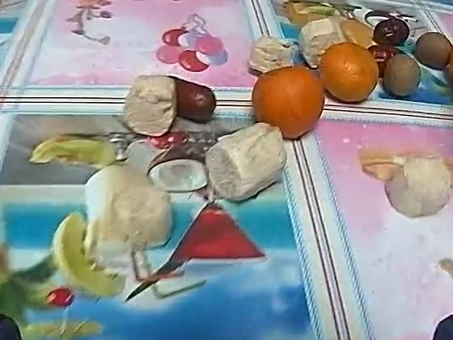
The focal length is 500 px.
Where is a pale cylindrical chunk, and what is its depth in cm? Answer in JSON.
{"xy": [150, 102], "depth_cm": 20.1}
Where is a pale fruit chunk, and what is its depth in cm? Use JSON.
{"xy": [243, 160], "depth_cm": 18.1}
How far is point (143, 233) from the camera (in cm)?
17.0
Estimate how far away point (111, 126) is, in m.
0.213
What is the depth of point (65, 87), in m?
0.229
